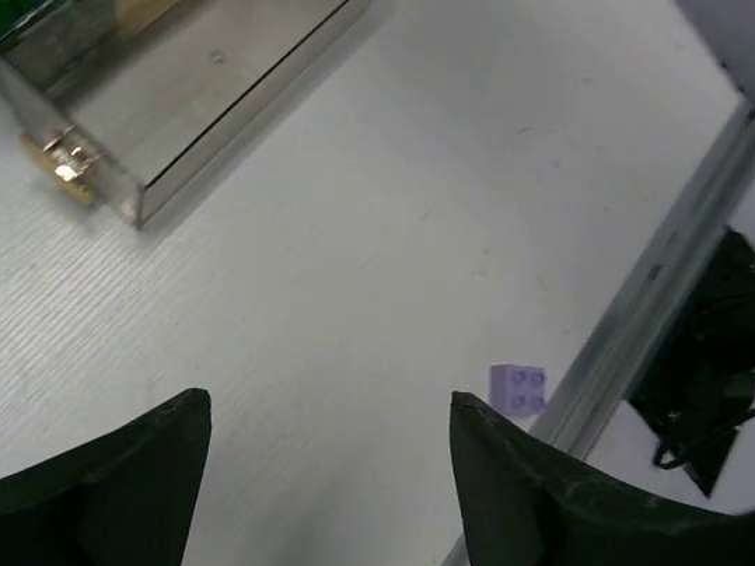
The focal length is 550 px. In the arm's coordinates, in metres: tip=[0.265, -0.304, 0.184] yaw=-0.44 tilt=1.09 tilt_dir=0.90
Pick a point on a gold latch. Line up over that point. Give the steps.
Gold latch: at (63, 161)
Going straight down, the gripper lands at: (218, 416)
Error right in the picture: about -0.082 m
Error up in the picture: about 0.113 m
Picture right, in the arm's axes = (cos(yaw), sin(yaw)) = (cos(-0.44), sin(-0.44)) = (0.905, -0.426)
Picture up, in the arm's axes = (-sin(yaw), cos(yaw)) = (0.426, 0.905)
Move = error right * picture right + error up * picture up = -0.082 * (0.905, -0.426) + 0.113 * (0.426, 0.905) = (-0.026, 0.137) m
New position = tip + move = (0.265, -0.304) + (-0.026, 0.137) = (0.239, -0.167) m
Length of the move = sqrt((-0.026)^2 + 0.137^2) = 0.139 m
Already lined up (within 0.02 m)? 0.139 >= 0.02, so no
